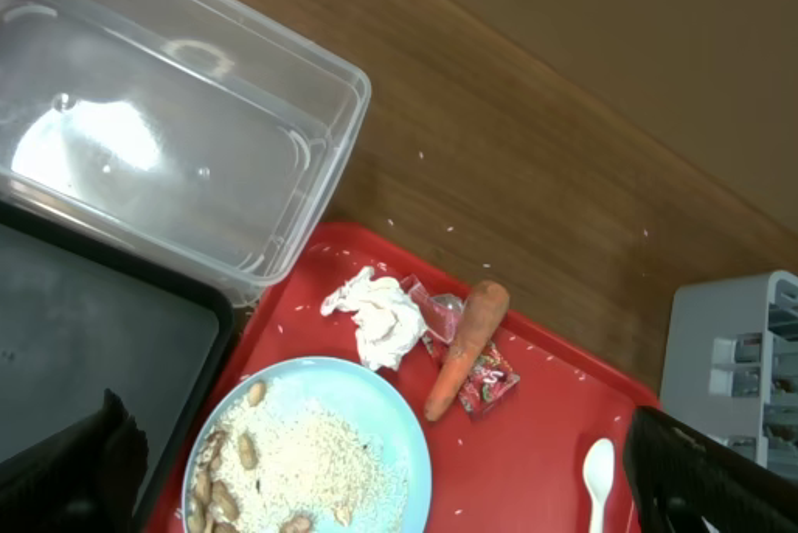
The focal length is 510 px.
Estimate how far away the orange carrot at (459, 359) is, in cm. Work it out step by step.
True span ≈ 12.9 cm
Edge pixels: (429, 420), (497, 284)
Span in the image = √((497 - 429)² + (420 - 284)²) = 152 px
Distance from the camera = focal length · true span / span in the image = 510 · 12.9 / 152 = 43.3 cm
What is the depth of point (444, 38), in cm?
55.7
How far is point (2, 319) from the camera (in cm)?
35.2
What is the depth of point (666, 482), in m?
0.08
